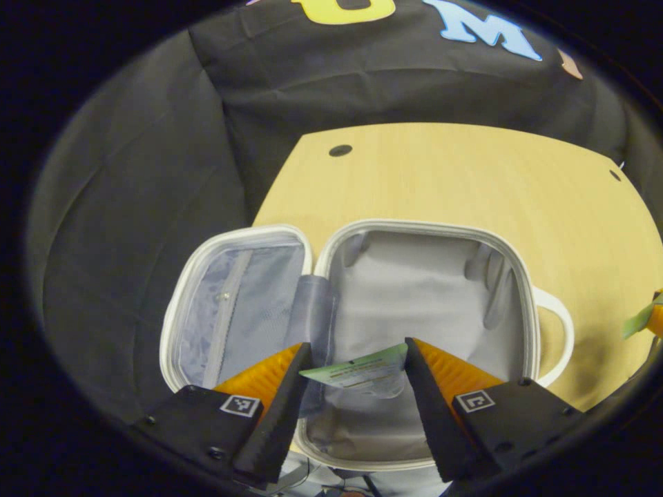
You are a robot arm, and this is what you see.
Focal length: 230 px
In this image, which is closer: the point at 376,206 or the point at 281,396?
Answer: The point at 281,396.
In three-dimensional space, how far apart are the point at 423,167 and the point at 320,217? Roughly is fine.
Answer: 26 centimeters.
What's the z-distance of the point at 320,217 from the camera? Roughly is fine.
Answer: 41 centimeters.
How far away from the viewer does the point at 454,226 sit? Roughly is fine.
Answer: 23 centimeters.
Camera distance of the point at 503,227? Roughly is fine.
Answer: 29 centimeters.
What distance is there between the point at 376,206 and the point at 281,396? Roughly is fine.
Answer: 37 centimeters.
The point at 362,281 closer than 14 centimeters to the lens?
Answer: No.
